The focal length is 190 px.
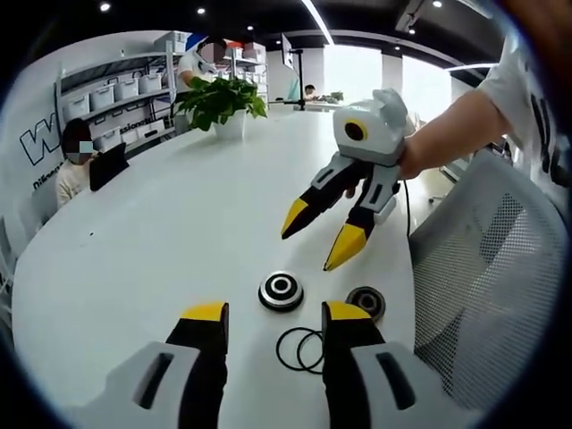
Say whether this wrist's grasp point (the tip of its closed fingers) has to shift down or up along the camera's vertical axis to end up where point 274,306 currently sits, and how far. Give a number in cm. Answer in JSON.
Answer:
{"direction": "down", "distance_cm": 2.4}

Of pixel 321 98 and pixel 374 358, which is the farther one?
pixel 321 98

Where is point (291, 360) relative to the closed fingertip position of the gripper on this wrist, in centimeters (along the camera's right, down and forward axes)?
(0.4, 6.7, 1.7)

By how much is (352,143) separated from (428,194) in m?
2.172

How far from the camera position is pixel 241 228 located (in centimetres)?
27.8

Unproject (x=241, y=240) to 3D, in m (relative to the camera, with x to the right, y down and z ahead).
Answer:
(-0.058, 0.032, 0.257)

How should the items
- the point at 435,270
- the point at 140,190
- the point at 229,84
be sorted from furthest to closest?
the point at 229,84 → the point at 140,190 → the point at 435,270

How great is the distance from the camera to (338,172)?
21.1 centimetres

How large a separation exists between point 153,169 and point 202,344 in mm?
681

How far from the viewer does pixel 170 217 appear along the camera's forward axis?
0.305 meters

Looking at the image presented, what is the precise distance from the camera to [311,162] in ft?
1.583

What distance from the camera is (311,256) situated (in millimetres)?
230

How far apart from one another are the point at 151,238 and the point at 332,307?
29.9 cm

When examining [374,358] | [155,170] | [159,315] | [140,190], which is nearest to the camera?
[374,358]

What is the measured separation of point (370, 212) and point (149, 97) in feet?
8.941

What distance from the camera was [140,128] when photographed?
1.662 m

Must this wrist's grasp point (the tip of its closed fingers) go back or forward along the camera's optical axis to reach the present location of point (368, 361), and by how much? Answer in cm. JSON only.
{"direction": "back", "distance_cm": 6.6}

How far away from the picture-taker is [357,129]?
164mm

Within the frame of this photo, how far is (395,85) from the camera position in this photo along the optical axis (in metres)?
3.235

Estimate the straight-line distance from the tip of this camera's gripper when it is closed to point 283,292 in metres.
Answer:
0.054

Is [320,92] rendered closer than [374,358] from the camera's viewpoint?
No

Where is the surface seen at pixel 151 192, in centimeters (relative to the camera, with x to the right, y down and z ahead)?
(-33.7, -6.5, 39.4)

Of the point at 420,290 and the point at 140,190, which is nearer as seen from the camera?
the point at 420,290

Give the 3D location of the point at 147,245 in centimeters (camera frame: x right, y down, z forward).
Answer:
(-22.1, 4.4, 24.8)

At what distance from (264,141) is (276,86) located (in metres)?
4.586

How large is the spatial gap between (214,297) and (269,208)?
174 mm

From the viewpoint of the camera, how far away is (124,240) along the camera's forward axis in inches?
10.01
